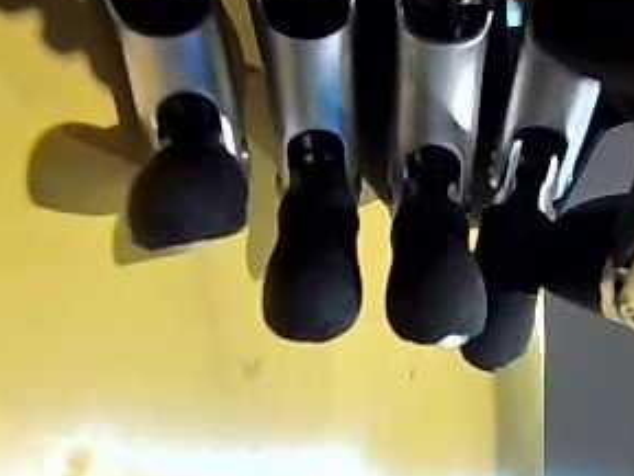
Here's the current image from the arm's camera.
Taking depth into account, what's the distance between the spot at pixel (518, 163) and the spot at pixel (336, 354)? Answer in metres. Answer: roughly 0.089 m
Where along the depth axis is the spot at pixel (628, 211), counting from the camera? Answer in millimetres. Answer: About 116 mm from the camera.
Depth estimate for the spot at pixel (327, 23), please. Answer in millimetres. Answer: Depth: 111 mm.
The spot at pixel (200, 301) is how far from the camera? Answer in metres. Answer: Close to 0.146 m.
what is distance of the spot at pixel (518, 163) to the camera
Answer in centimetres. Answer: I'd estimate 13.2 cm.
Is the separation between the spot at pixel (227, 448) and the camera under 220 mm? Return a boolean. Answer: true
